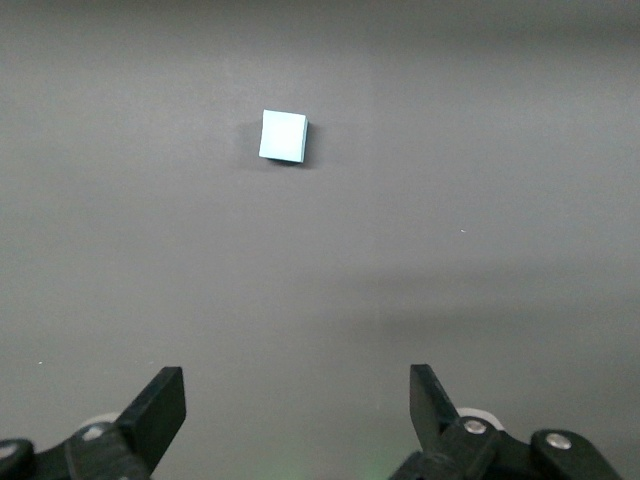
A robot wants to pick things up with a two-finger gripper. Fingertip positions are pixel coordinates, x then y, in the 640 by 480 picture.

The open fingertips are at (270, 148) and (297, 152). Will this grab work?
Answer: No

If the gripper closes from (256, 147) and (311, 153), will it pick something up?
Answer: Yes

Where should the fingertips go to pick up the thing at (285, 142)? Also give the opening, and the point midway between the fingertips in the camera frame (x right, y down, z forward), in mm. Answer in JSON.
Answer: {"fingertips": [[258, 134], [313, 142]], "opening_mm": 79, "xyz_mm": [-53, -151, 555]}

